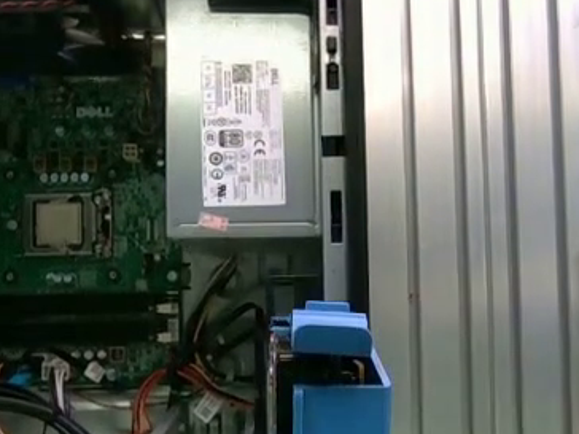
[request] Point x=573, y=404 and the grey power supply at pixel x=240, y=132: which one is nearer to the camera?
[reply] The grey power supply at pixel x=240, y=132.
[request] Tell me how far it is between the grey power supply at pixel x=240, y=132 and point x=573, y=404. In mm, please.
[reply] 346 mm.
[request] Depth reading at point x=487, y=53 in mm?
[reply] 515 mm.
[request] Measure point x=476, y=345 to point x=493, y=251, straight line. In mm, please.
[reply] 75 mm.
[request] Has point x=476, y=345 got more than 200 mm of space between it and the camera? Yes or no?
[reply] Yes.
